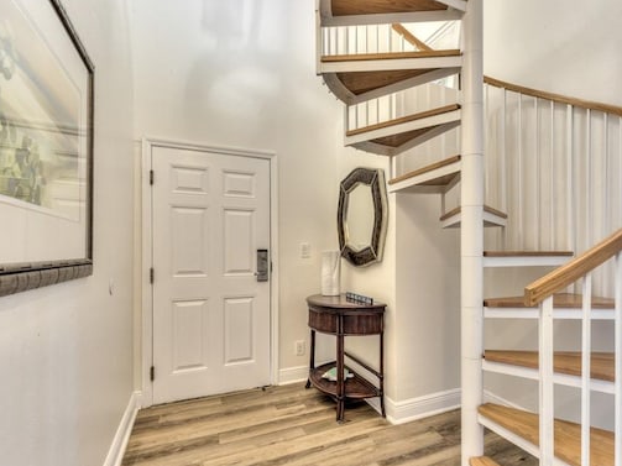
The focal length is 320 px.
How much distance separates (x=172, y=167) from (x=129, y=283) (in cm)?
93

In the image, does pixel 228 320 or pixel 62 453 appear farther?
pixel 228 320

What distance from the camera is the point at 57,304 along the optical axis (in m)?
1.11

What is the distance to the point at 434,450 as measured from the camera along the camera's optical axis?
1.90 metres

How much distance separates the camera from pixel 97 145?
160 centimetres

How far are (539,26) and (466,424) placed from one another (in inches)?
96.2

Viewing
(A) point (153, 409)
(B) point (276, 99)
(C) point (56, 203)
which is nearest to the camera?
(C) point (56, 203)

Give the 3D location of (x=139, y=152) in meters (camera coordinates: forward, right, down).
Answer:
(2.53, -1.29, -0.61)

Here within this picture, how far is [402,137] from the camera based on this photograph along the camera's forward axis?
1.93 m

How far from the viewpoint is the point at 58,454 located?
110cm

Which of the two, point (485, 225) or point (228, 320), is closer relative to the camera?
point (485, 225)

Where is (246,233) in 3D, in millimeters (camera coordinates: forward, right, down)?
(2804, -541, 2)

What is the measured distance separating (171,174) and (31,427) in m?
1.97

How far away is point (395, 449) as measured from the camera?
1919 millimetres

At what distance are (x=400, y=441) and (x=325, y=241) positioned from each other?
5.48ft

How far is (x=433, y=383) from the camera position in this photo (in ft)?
7.66

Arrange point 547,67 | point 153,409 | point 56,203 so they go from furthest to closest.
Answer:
1. point 153,409
2. point 547,67
3. point 56,203

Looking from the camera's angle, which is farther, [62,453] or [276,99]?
[276,99]

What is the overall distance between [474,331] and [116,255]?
203 centimetres

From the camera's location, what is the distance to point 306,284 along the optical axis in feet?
9.77

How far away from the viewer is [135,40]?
2562mm

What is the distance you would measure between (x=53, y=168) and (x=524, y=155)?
8.10 feet

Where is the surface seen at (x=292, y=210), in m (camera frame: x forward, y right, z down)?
(2.95, -0.16, -0.20)
